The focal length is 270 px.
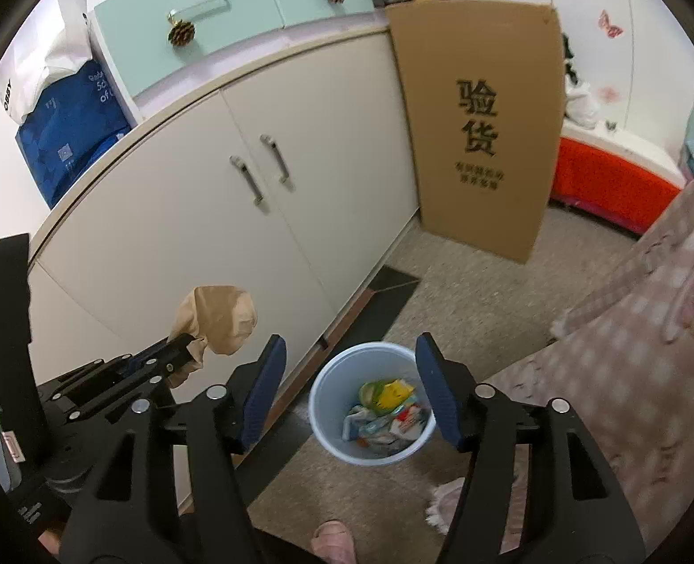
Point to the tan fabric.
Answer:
(218,318)

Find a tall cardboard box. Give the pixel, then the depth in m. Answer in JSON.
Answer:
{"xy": [482, 129], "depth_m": 0.568}

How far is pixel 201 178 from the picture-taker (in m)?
0.36

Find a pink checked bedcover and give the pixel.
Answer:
(615, 350)

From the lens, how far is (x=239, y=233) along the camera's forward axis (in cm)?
45.4

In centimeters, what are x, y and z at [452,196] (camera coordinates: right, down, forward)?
(34.4, -27.6, 81.2)

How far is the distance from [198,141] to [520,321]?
90.7 centimetres

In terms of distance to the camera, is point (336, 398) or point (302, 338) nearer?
point (336, 398)

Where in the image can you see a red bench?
(615, 182)

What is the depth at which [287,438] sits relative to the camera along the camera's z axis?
68.8 centimetres

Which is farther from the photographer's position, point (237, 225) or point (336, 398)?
point (336, 398)

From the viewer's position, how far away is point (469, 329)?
0.75 m

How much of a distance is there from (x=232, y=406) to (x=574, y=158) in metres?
1.17

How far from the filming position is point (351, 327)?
2.837ft

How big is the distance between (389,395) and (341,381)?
12.9cm

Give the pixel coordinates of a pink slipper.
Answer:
(333, 541)

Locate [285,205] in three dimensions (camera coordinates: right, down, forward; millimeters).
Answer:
(-121, -149, 513)

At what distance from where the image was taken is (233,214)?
42.9cm

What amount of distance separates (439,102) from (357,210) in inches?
14.93

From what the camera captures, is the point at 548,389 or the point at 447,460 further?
the point at 447,460

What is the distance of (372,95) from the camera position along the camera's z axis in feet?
1.85

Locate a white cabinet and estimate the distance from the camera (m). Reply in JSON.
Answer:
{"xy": [305, 174], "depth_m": 0.519}

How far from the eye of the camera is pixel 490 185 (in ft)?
2.26
